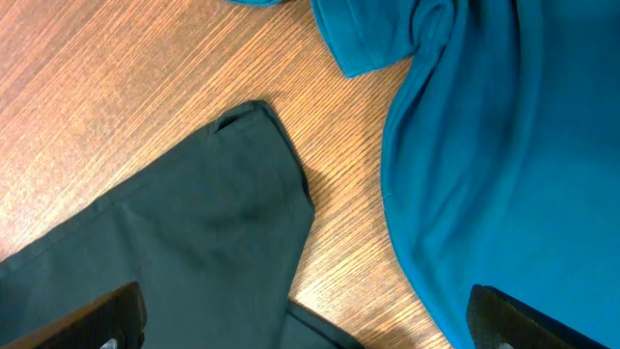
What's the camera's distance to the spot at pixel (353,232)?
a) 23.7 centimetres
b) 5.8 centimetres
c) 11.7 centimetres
a)
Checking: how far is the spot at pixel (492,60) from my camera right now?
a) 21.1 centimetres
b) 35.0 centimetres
a)
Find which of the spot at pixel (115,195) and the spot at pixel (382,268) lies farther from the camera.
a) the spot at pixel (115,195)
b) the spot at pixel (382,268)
a)
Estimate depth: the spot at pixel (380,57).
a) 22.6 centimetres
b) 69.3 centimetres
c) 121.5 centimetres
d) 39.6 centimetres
a)
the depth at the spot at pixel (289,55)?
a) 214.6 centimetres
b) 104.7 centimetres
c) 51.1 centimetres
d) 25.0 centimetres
d)
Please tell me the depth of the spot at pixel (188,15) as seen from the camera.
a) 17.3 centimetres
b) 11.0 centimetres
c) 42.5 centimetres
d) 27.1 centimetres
d)
